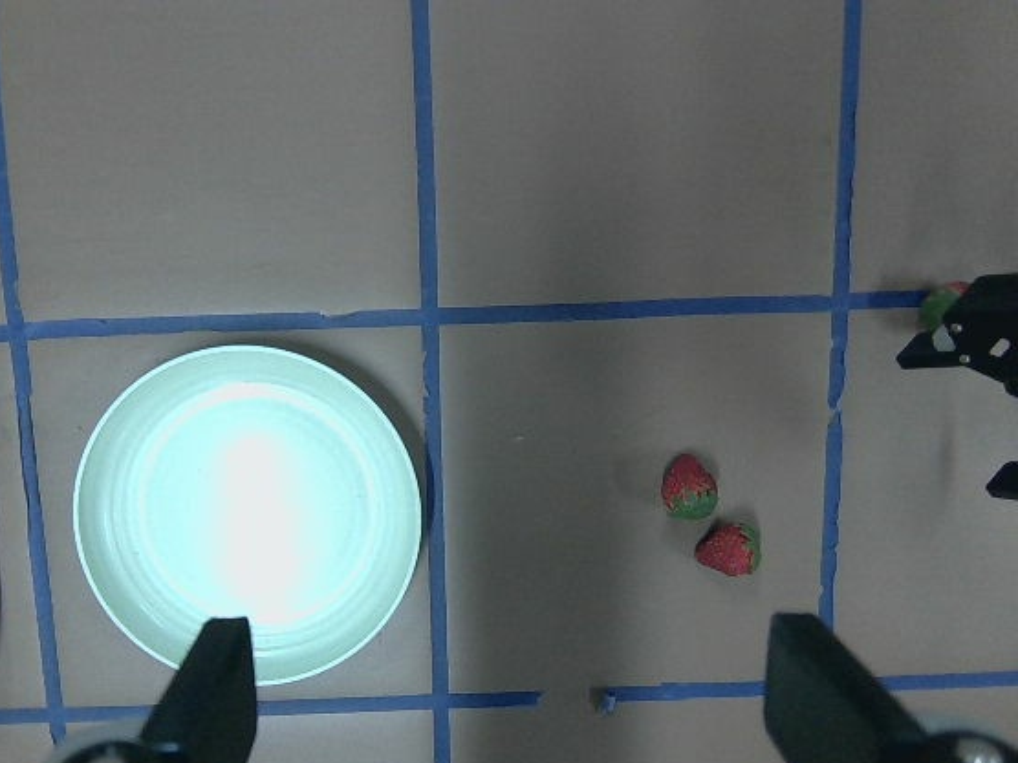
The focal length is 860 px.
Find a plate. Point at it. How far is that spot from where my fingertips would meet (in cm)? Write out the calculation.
Where the fingertips would meet: pixel (508, 643), depth ≈ 15.9 cm
Plate: pixel (246, 485), depth ≈ 49.8 cm
Ahead = object depth − fingertip depth = 49.8 − 15.9 = 33.9 cm
Right of the fingertips ≈ -12.8 cm
Down from the fingertips ≈ -0.9 cm
Straight-line distance = √(ahead² + right² + down²) = √(33.9² + (-12.8)² + (-0.9)²) = 36.2 cm
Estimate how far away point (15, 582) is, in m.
0.512
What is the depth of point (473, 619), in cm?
52.0
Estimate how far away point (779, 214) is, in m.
0.486
